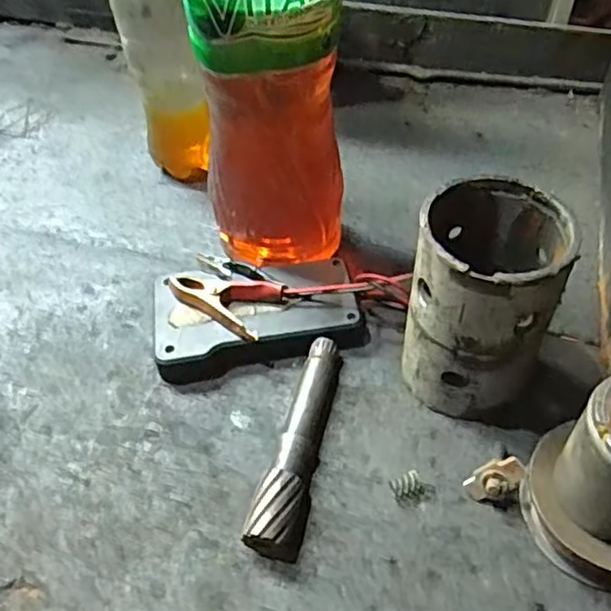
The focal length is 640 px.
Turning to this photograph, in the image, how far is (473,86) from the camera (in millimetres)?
576

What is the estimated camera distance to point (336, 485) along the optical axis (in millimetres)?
316

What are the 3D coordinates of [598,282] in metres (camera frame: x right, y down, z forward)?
(0.184, -0.015, 0.402)

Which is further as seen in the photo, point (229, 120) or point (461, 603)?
point (229, 120)

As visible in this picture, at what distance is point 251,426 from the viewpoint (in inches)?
13.39

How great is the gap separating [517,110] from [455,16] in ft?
0.333

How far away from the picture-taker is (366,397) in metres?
0.348

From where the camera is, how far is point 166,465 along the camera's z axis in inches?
12.93

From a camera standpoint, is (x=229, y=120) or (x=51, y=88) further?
(x=51, y=88)

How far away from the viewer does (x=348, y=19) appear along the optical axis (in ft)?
1.902

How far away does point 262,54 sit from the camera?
1.004ft

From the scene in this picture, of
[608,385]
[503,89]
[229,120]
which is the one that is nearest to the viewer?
[608,385]

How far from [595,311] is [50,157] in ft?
1.388

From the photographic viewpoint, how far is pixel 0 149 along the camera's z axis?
533 mm

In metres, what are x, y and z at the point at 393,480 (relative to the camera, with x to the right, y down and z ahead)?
(0.043, 0.086, 0.315)

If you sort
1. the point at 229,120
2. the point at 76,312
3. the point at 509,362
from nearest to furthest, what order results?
1. the point at 509,362
2. the point at 229,120
3. the point at 76,312

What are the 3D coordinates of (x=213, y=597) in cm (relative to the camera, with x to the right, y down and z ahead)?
(-4.1, 13.0, 28.4)

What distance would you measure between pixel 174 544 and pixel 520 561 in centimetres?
15.9

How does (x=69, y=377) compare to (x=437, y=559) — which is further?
(x=69, y=377)

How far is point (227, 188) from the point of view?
37.1cm

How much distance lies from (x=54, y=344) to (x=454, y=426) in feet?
0.780

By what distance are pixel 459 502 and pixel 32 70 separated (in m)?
0.571

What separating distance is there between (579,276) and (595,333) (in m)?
0.052
